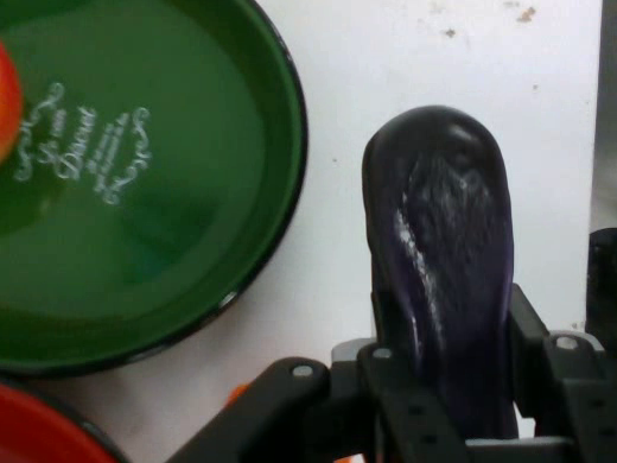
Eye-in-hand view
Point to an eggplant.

x=439, y=281

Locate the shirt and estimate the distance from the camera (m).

no shirt visible

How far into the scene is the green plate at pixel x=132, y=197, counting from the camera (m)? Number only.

0.352

